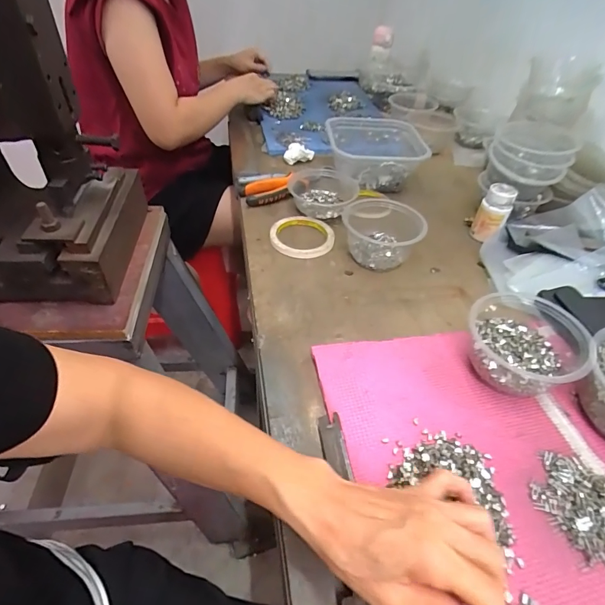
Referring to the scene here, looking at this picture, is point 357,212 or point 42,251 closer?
point 42,251

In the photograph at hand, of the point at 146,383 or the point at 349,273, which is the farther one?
the point at 349,273

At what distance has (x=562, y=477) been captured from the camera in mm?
344

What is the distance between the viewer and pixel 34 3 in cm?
38.4

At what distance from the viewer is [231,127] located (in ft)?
2.725

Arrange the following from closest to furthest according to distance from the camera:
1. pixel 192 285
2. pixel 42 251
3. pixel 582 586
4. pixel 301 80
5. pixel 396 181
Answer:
pixel 582 586 < pixel 42 251 < pixel 396 181 < pixel 192 285 < pixel 301 80

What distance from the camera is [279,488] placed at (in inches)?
10.67

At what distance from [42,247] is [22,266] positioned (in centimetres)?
3.5

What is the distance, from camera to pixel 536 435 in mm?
376

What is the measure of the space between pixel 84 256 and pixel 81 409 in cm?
25.2

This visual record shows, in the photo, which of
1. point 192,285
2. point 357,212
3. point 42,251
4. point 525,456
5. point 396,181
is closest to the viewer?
point 525,456

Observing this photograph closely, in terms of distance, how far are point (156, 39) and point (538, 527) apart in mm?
884

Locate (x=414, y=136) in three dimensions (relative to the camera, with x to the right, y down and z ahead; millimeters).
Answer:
(216, -320, 750)

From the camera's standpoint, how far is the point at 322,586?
0.293m

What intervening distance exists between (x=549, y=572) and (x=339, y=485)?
0.589 ft

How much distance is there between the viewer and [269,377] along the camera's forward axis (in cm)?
42.1

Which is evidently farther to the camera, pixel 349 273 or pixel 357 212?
pixel 357 212

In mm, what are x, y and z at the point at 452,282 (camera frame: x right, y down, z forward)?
(212, -28, 547)

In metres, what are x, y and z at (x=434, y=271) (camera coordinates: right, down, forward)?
(0.192, -0.045, 0.565)

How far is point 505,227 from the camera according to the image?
1.979 ft

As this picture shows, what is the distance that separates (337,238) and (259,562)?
0.777m

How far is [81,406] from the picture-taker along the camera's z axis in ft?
0.964

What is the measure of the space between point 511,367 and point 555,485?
10.7 cm
